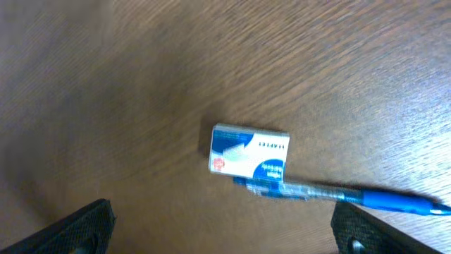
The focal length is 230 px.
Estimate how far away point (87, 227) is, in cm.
7.7
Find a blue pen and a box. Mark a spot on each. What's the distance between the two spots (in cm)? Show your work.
Blue pen: at (381, 200), depth ≈ 15.1 cm
Box: at (248, 151), depth ≈ 15.4 cm
Gap across the image ≈ 9.5 cm
Depth gap = 15.4 - 15.1 = 0.3 cm
Straight-line distance = √(gap across the image² + depth gap²) = √(9.5² + 0.3²) = 9.5 cm
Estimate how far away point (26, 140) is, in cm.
21.2
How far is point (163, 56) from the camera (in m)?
0.167
